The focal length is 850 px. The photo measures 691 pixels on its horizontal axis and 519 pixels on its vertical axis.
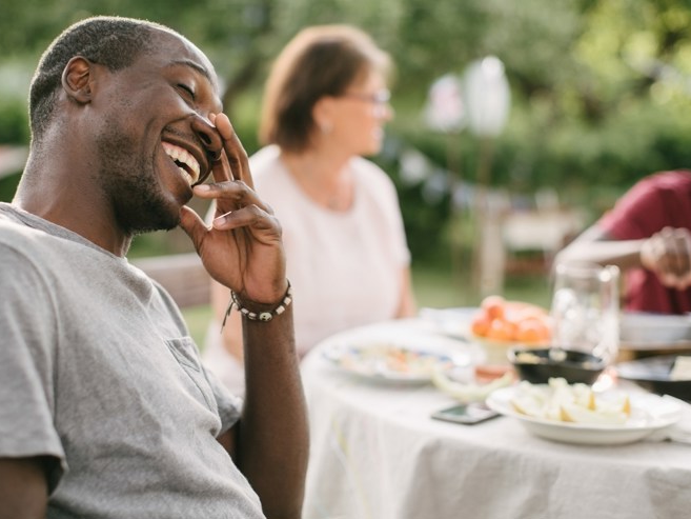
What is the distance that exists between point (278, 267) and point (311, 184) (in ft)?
5.67

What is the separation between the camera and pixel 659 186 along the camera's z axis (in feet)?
11.2

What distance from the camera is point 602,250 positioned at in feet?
10.4

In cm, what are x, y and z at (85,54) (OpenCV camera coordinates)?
(-42, -33, 134)

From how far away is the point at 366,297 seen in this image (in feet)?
10.8

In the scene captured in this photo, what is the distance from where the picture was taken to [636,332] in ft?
8.51

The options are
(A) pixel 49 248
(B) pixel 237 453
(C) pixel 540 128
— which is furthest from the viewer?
(C) pixel 540 128

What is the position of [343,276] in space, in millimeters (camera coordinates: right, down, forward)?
(-8, 65, 3255)

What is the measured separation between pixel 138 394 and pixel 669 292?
2.63 metres

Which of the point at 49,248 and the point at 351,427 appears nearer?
the point at 49,248

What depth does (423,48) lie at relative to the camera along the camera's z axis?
10399mm

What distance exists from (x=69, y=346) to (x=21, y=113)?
568 inches

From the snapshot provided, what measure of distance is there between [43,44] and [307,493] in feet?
31.3

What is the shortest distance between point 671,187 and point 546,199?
915 cm

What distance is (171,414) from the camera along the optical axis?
130cm

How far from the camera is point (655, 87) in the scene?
14574 mm

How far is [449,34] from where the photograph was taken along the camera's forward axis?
10.2 metres

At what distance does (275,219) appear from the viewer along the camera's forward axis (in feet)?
5.38

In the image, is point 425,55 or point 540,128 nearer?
point 425,55

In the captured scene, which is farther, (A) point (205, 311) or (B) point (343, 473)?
(A) point (205, 311)

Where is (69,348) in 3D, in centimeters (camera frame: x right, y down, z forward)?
(-38, 12, 116)

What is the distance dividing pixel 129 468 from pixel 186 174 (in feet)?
1.66

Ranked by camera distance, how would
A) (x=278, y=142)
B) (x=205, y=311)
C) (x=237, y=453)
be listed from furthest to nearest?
(x=205, y=311), (x=278, y=142), (x=237, y=453)
